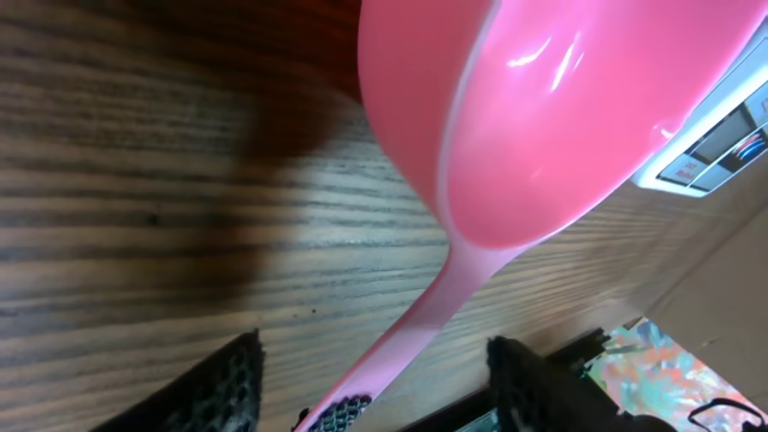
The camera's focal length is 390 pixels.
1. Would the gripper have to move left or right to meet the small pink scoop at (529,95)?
right
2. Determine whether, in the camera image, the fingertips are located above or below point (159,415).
above
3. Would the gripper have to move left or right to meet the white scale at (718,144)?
right
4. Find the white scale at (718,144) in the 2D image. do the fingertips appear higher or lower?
lower
